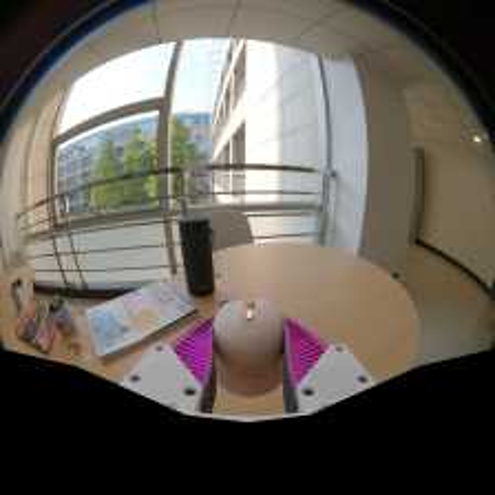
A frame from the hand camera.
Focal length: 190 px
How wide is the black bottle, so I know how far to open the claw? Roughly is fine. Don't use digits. sixty-nine millimetres
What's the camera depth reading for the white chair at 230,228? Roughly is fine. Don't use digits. one thousand two hundred forty-seven millimetres
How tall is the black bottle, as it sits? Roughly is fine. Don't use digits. two hundred ten millimetres
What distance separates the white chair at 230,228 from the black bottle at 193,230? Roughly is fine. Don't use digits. seven hundred ninety-four millimetres
